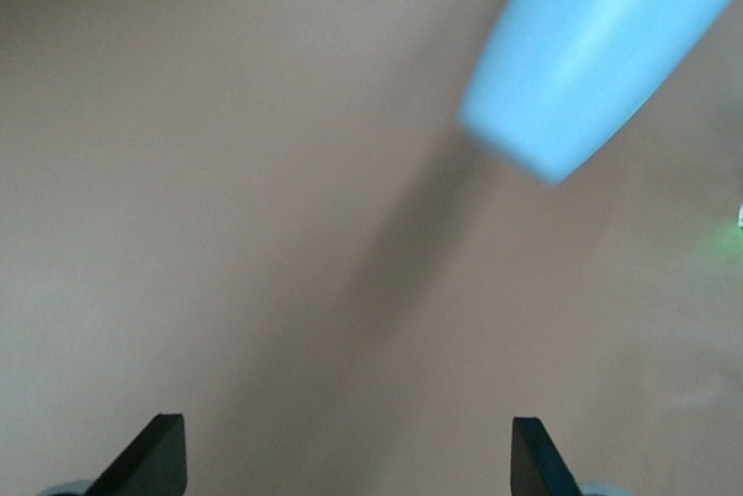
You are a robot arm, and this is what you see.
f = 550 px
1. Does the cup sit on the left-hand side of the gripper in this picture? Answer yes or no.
no
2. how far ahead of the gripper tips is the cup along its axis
68 millimeters
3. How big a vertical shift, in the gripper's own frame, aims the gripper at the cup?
up by 137 millimeters
